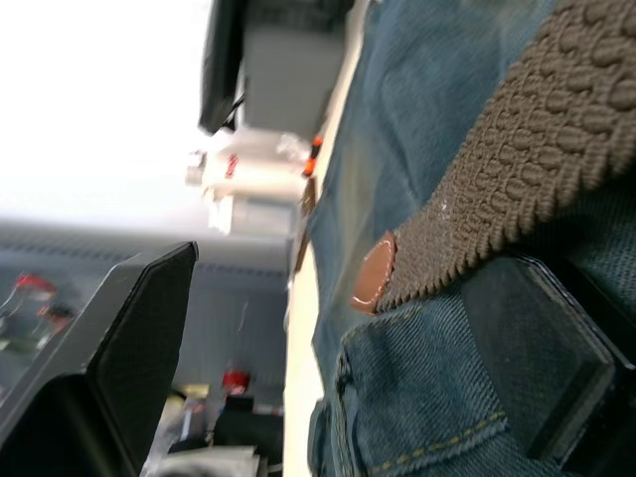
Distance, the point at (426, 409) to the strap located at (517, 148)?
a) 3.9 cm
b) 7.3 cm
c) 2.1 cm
b)
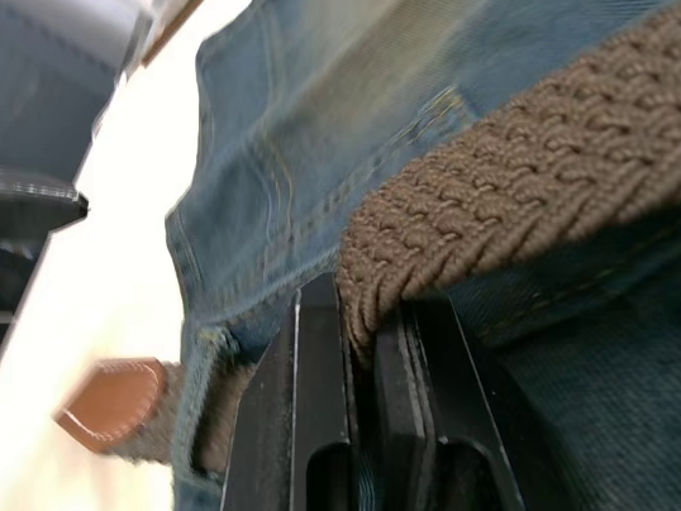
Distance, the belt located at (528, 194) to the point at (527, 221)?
0.4 cm.
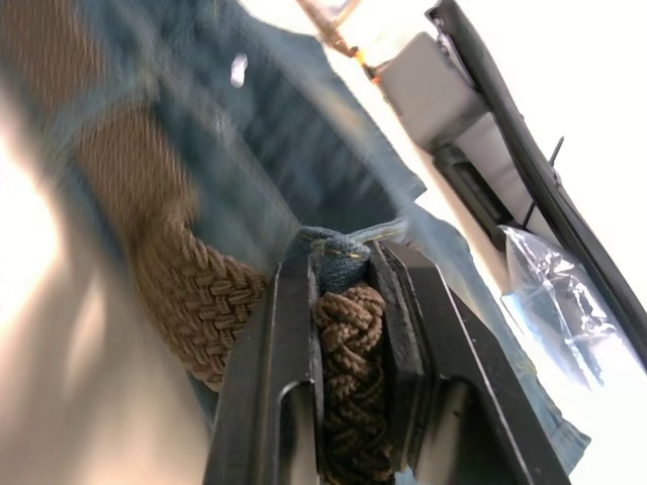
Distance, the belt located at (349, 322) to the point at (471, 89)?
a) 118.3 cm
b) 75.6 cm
b)
